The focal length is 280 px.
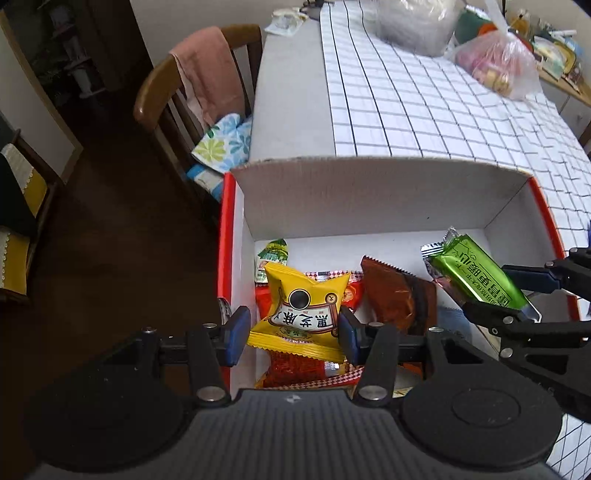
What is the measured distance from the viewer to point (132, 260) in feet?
3.464

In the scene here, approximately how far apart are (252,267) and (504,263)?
0.265 meters

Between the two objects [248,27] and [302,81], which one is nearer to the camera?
[302,81]

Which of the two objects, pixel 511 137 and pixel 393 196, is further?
pixel 511 137

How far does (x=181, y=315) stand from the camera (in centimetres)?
94.4

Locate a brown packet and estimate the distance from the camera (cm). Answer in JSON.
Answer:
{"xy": [399, 295], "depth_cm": 19.3}

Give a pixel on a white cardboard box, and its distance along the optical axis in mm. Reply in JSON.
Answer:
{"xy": [355, 192], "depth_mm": 216}

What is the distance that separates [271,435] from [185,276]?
1.054m

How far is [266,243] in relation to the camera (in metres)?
0.271

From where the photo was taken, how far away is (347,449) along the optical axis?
43 mm

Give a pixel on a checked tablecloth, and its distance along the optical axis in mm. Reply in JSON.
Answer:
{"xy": [425, 111], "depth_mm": 368}

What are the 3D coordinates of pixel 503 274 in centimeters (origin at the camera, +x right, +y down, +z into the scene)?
(15.8, 2.2, 16.1)

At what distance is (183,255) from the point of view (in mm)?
1057

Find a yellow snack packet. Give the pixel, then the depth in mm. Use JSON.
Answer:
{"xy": [299, 314], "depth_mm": 136}

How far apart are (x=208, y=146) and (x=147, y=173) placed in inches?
34.61

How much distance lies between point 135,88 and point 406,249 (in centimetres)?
242.8

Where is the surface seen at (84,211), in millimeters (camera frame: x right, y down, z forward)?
(-1143, -186, 1194)

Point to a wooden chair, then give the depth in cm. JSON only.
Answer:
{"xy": [159, 87], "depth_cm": 43.0}

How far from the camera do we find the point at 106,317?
36.96 inches

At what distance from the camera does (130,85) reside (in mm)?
1774

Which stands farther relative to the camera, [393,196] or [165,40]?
[165,40]

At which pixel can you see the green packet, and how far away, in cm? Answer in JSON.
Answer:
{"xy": [477, 273], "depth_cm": 16.9}

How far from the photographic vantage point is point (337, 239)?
0.896ft
